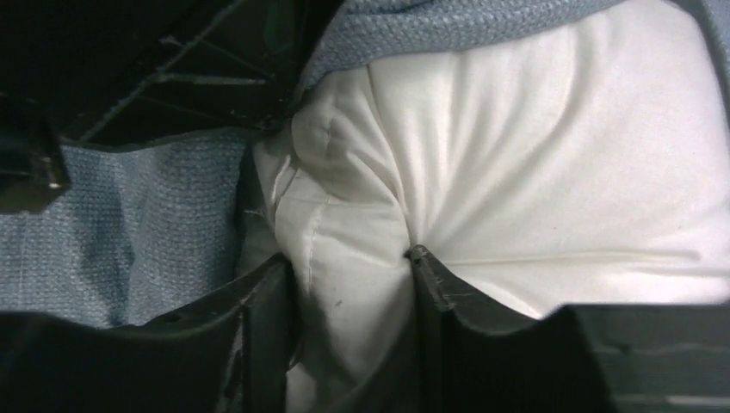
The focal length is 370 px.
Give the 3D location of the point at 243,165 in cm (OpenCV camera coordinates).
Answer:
(-4.9, -1.5, 14.3)

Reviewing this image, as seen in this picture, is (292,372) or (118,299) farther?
(118,299)

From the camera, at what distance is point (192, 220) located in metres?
0.135

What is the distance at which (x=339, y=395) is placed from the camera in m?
0.118

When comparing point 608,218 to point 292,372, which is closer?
point 292,372

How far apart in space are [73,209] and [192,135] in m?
0.124

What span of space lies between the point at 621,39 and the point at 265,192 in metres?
0.163

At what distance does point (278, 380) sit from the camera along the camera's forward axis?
0.346ft

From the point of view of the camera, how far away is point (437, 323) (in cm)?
8.3

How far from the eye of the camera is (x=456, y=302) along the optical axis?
3.34 inches

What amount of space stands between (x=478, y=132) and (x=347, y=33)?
6.1cm

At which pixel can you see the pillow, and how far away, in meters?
(559,172), 0.148 meters

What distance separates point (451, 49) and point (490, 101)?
0.079 ft

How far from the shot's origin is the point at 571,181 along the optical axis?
5.84 inches

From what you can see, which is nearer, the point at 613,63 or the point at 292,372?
the point at 292,372

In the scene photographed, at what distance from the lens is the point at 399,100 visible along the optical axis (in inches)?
5.17

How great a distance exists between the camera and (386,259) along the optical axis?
12.4 centimetres

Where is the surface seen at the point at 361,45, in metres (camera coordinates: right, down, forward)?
(-0.003, -0.051, 0.119)
